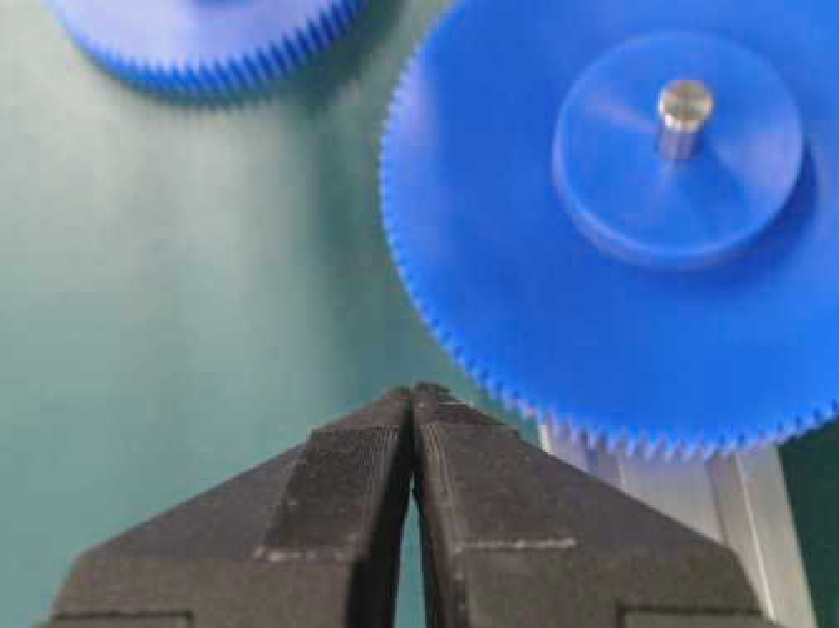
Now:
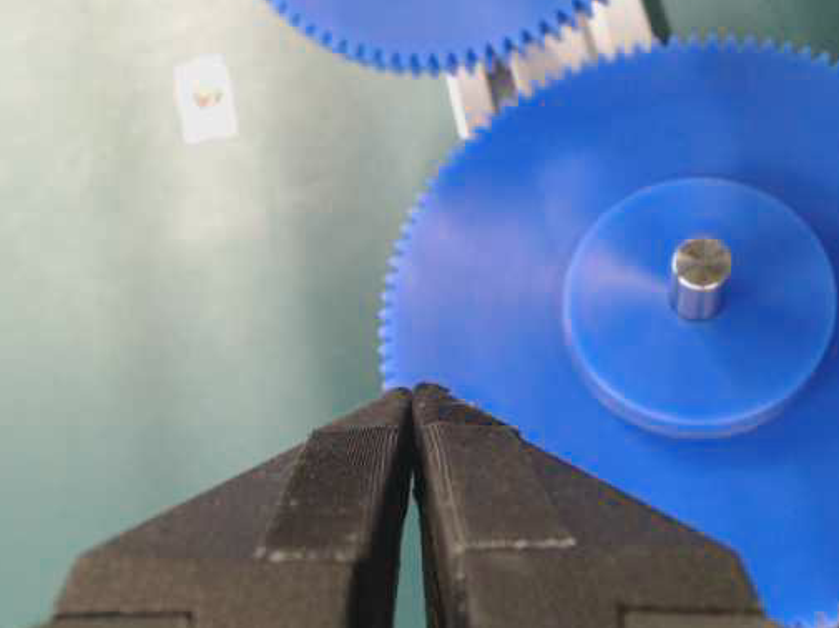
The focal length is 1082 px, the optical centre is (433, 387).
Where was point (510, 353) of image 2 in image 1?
[503, 189]
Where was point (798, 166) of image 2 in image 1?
[773, 28]
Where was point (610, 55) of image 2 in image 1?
out of view
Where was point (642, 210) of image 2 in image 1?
[630, 60]
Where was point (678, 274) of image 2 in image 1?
[664, 113]
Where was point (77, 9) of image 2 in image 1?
out of view
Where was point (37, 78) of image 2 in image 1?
out of view
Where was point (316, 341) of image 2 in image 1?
[312, 187]
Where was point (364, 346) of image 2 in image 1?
[358, 193]
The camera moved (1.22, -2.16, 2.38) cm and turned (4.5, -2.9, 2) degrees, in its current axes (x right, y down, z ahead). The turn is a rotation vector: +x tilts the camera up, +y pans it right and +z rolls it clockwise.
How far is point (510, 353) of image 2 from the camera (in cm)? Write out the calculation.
Match in image 1: (503, 189)
Lens distortion: small
With the camera's turn undone = (503, 189) rotated by (-4.5, 2.9, -2) degrees = (552, 272)
Parallax in y = 272 - 353 = -81 px
Pixels from centre = 272 - 387 = -115 px
Depth = (focal length * move down - pixels from centre * move ahead) / parallax = (1082 * (-2.16) - (-115) * 2.38) / (-81) = (-2337.12 - (-273.7)) / (-81) = -2063.42 / (-81) = 25.5 cm
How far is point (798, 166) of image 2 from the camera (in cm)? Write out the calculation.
Match in image 1: (773, 28)
Lens distortion: small
With the camera's turn undone = (773, 28) rotated by (-4.5, 2.9, -2) degrees = (814, 103)
Parallax in y = 103 - 166 = -63 px
Pixels from centre = 103 - 387 = -284 px
Depth = (focal length * move down - pixels from centre * move ahead) / parallax = (1082 * (-2.16) - (-284) * 2.38) / (-63) = (-2337.12 - (-675.92)) / (-63) = -1661.2 / (-63) = 26.4 cm
